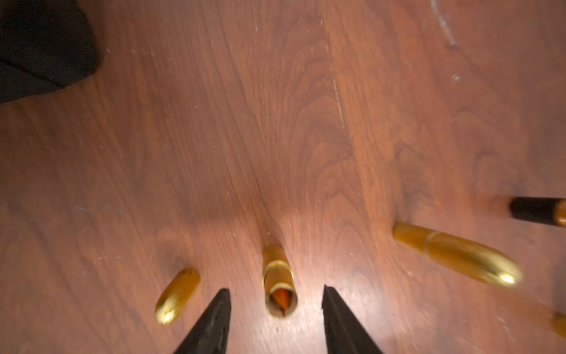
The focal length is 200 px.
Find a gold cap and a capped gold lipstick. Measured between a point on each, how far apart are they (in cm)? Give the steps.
Gold cap: pixel (178, 296), depth ~ 12.6 cm
Capped gold lipstick: pixel (457, 257), depth ~ 11.7 cm
Gap in the image plane ~ 17.1 cm
Depth gap = 12.6 - 11.7 = 0.9 cm
Straight-line distance = sqrt(gap in the image plane**2 + depth gap**2) = sqrt(17.1**2 + 0.9**2) = 17.1 cm
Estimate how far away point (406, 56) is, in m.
0.165
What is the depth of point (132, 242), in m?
0.152
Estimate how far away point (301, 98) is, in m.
0.160
